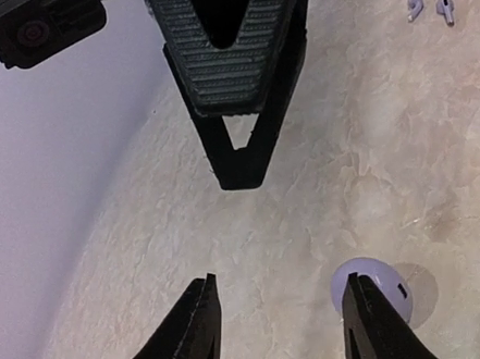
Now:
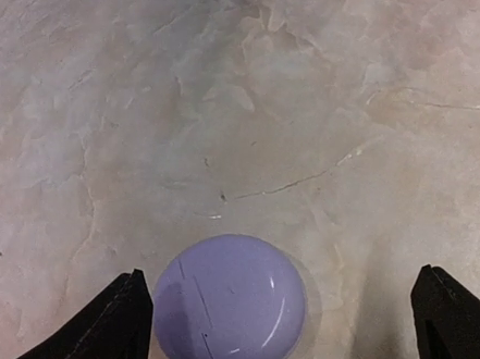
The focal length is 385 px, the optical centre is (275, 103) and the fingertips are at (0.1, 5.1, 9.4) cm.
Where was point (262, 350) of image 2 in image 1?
out of view
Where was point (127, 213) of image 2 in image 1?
[291, 328]
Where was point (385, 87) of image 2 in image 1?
[440, 210]
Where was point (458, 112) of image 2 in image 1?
out of view
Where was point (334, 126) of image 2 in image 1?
[406, 251]
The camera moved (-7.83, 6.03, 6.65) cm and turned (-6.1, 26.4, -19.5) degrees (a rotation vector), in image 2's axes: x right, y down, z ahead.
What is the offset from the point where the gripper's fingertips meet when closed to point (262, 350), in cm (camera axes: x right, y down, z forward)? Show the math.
In image 1: out of view, so can't triangulate
Depth ≈ 9.1 cm
Right of the camera ≈ -0.3 cm
Down from the camera ≈ 6.8 cm
From the fingertips = (right, down, depth) − fingertips = (-0.3, 6.8, 9.1) − (0.1, 5.1, 9.4) = (-0.4, 1.7, -0.3) cm
Is that point where the fingertips would close? maybe
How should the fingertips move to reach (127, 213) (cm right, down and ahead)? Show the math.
In image 1: (291, 328)
Lens distortion: significant, but it mostly cancels in the depth
With the camera's turn undone = (291, 328) rotated by (6.1, -26.4, 19.5) degrees = (32, 263)
Parallax in x = 32 − 127 = -95 px
Pixels from centre = 32 − 275 = -243 px
Depth = (focal length × move right − pixels from centre × move ahead) ÷ parallax = (385 × (-7.83) − (-243) × 6.65) ÷ (-95) = (-3014.55 − (-1615.95)) ÷ (-95) = -1398.6 ÷ (-95) = 14.7 cm
Right of the camera ≈ -6.1 cm
Down from the camera ≈ 4.5 cm
From the fingertips = (right, down, depth) − fingertips = (-6.1, 4.5, 14.7) − (0.1, 5.1, 9.4) = (-6.2, -0.6, 5.3) cm
Is that point where the fingertips would close? no
